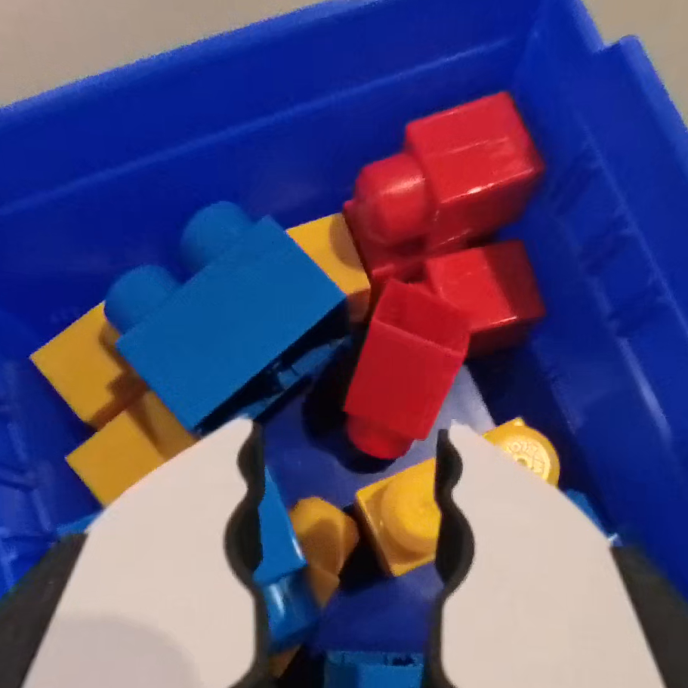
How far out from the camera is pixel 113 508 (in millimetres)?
94

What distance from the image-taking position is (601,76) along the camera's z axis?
0.628 feet

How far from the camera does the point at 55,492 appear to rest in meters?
0.191

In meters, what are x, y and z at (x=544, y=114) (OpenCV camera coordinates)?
(0.065, -0.069, 0.218)

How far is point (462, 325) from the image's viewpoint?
0.673 feet

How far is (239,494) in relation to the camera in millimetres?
98

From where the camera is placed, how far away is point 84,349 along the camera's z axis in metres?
0.219

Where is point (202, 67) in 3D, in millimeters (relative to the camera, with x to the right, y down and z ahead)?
(-37, -68, 180)

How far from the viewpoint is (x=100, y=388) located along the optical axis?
0.214 m

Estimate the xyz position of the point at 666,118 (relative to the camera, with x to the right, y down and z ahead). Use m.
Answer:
(0.084, -0.055, 0.174)

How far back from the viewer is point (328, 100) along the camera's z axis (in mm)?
205

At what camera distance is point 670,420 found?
191 millimetres
